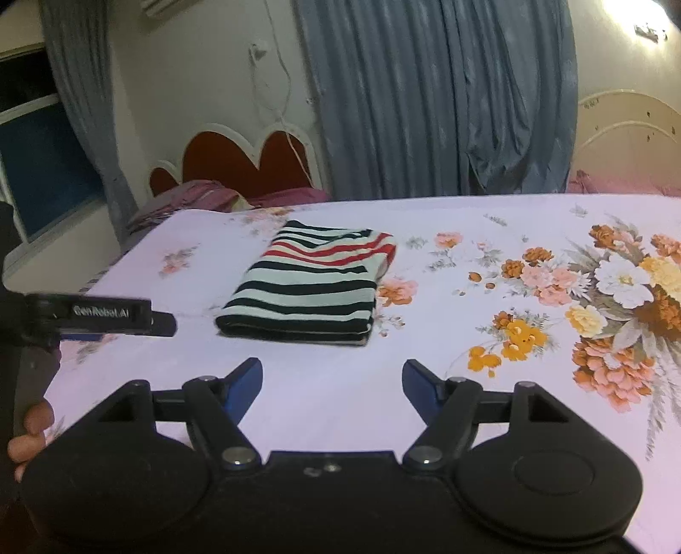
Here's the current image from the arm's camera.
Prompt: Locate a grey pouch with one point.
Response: There isn't a grey pouch in this view.

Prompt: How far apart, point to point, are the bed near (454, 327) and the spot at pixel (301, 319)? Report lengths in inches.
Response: approx. 7.2 inches

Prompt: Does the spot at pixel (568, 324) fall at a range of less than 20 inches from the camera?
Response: yes

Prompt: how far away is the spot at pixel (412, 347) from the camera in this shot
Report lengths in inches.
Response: approx. 13.2 inches

